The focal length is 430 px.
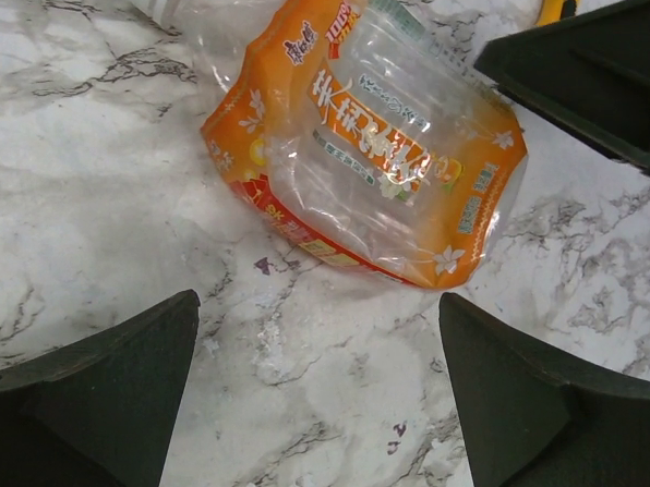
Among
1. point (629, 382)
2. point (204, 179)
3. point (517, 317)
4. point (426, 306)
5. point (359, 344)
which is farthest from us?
point (517, 317)

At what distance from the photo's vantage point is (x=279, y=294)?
0.222 metres

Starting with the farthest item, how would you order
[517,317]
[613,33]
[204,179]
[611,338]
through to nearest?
[611,338] > [517,317] > [204,179] > [613,33]

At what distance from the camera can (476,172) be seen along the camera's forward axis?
0.206 m

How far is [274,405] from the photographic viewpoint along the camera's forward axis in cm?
22.0

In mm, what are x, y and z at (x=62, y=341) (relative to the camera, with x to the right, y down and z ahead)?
(-107, 40, 176)

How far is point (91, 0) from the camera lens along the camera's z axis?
18.1 cm

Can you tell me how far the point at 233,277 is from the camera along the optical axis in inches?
8.27

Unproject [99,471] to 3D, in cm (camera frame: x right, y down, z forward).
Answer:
(-4.7, 4.7, 8.8)

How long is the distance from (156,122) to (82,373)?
139 mm

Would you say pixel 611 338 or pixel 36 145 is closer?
pixel 36 145

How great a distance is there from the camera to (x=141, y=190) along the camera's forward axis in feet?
0.623

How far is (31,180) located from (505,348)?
0.181m

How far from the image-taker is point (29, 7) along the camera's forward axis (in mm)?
171

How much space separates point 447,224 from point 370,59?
0.085 meters

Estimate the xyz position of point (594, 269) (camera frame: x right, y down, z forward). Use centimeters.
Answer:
(23.8, 2.3, 36.6)

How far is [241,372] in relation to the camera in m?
0.212

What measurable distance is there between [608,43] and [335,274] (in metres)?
0.159

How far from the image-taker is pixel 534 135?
32.4 cm

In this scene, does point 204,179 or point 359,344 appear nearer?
point 204,179

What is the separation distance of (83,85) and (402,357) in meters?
0.217

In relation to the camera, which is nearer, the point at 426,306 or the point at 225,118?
the point at 225,118
